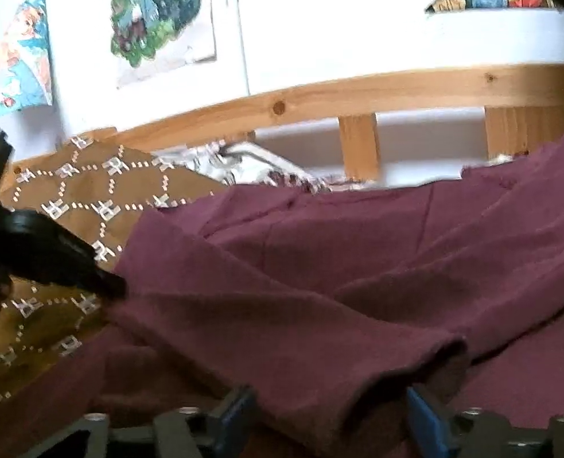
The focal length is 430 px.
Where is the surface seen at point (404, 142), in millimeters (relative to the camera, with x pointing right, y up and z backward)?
(158, 117, -546)

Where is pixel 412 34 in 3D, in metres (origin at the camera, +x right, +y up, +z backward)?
(0.172, 0.277, -0.536)

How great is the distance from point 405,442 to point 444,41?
21.07 inches

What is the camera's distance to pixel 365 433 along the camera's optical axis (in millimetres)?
145

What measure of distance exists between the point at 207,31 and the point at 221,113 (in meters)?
0.178

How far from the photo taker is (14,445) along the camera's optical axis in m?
0.210

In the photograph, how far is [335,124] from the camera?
0.573 metres

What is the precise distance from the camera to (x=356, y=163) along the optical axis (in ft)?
1.838

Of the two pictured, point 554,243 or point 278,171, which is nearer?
point 554,243

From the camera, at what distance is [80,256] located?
0.288 metres

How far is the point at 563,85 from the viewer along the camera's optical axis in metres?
0.405

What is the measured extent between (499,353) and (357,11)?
0.534 metres

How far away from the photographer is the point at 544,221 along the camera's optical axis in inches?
9.33

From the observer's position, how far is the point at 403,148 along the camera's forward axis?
0.550 m

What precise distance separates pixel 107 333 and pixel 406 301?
0.234 metres

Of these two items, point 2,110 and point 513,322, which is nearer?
point 513,322

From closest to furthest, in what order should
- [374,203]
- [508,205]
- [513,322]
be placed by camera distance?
[513,322], [508,205], [374,203]

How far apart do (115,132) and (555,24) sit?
2.429 feet

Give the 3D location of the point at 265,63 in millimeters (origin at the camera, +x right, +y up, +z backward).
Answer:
(-30, 264, -651)

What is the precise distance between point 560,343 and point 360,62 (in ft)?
1.666

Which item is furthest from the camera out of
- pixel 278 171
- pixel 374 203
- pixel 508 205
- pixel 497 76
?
pixel 278 171

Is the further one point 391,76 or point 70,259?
point 391,76

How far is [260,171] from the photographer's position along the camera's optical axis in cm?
58.9
